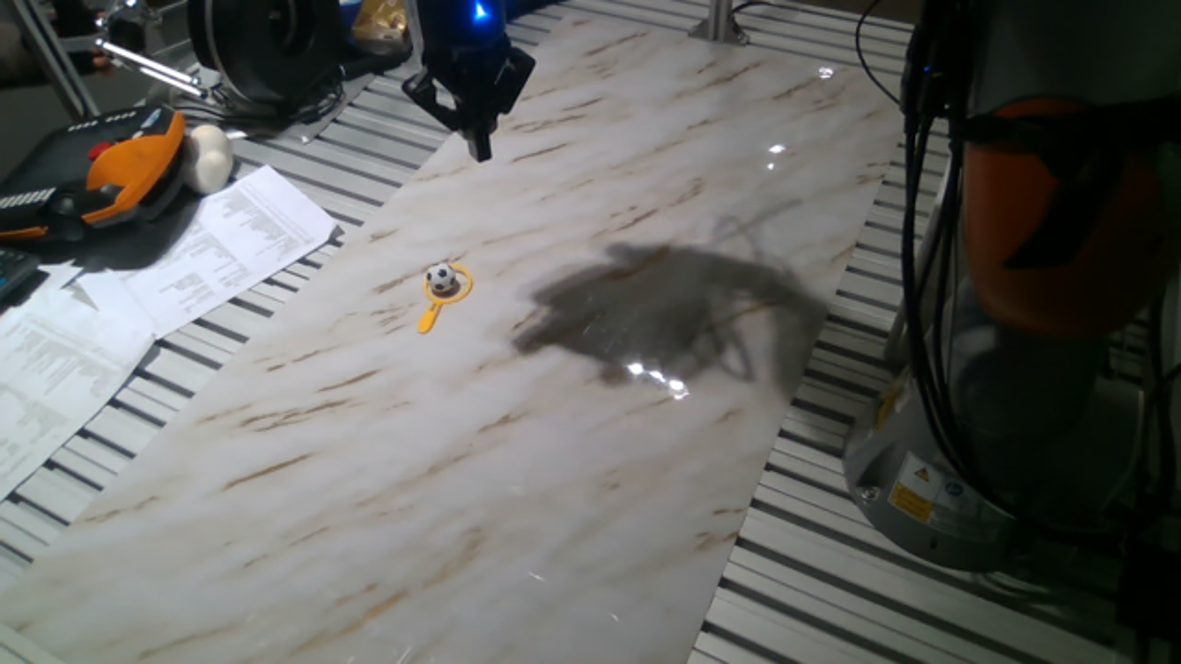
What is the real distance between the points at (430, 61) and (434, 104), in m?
0.04
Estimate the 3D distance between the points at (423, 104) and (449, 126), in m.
0.04
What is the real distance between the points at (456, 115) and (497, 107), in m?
0.04
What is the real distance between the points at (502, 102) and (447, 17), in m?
0.11
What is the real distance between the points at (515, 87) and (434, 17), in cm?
11.4
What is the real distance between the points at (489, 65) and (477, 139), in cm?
7.7
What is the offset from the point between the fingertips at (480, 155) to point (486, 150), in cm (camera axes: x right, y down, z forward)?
0.7, -0.3, -1.0
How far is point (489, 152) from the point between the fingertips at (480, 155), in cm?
1.4
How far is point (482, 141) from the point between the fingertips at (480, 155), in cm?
1.7
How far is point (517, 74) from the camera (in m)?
0.79
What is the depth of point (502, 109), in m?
0.81
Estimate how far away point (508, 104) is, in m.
0.81
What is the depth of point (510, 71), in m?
0.81
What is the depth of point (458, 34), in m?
0.71
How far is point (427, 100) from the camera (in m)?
0.76
